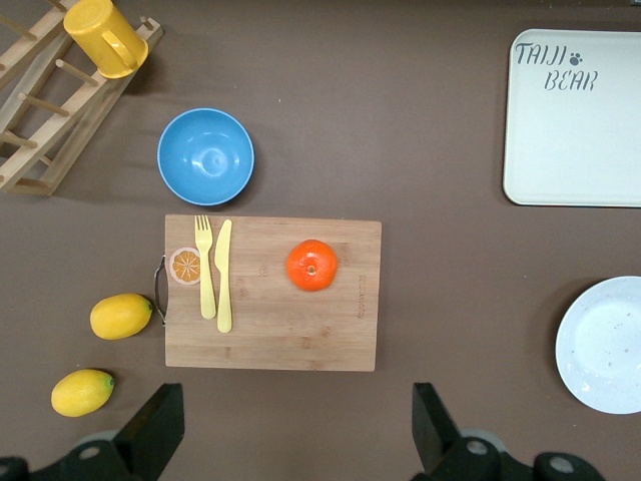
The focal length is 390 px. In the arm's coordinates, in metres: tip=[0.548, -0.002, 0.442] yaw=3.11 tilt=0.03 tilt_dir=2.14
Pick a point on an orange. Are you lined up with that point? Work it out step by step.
Orange: pixel (310, 266)
Where the gripper would land: (311, 258)
Offset right in the picture ≈ -0.002 m
Offset up in the picture ≈ -0.011 m
Picture right, in the arm's axes = (cos(yaw), sin(yaw)) = (cos(3.11), sin(3.11)) = (-1.000, 0.032)
Picture up, in the arm's axes = (-sin(yaw), cos(yaw)) = (-0.032, -1.000)
Move = offset right × picture right + offset up × picture up = -0.002 × (-1.000, 0.032) + (-0.011) × (-0.032, -1.000) = (0.002, 0.011) m
Target = tip + move = (0.548, -0.002) + (0.002, 0.011) = (0.550, 0.009) m
Length of the move = √(0.002² + 0.011²) = 0.011 m
Lined up (within 0.02 m)? 0.011 < 0.02, so yes
